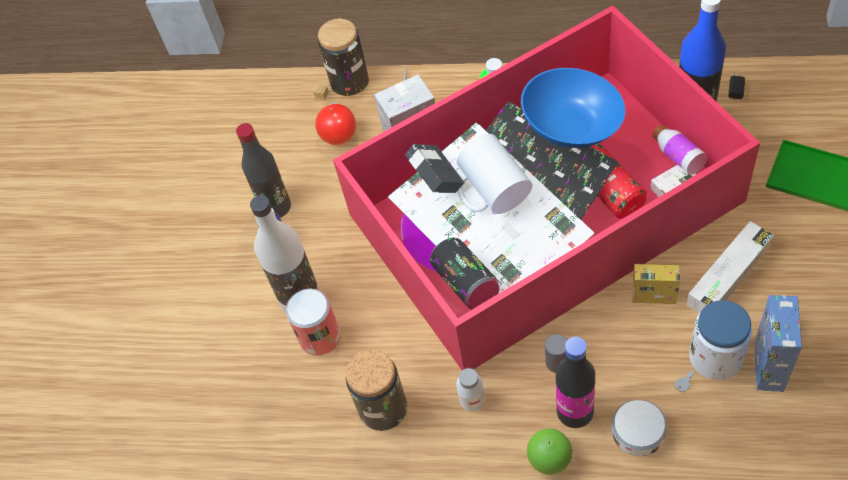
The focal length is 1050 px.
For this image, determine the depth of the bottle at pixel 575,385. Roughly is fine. 157 centimetres
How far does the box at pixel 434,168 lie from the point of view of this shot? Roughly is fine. 179 centimetres
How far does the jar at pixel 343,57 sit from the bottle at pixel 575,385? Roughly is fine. 83 centimetres
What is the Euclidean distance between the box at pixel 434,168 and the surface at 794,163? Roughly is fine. 67 centimetres
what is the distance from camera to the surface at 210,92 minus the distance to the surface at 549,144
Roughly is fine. 30 centimetres
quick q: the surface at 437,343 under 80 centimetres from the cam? No
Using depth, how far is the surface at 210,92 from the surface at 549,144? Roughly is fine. 74 centimetres
